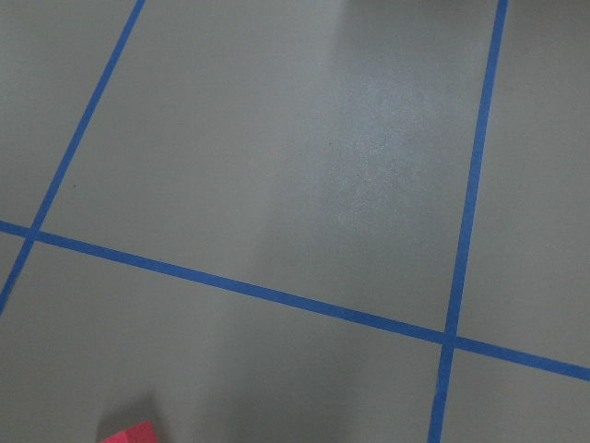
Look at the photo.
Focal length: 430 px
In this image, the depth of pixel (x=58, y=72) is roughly 471mm.
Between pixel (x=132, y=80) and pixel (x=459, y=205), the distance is 364mm.
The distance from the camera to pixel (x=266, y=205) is 409mm.
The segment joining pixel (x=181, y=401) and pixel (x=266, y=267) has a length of 135mm.
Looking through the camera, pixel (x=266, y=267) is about 391mm away.
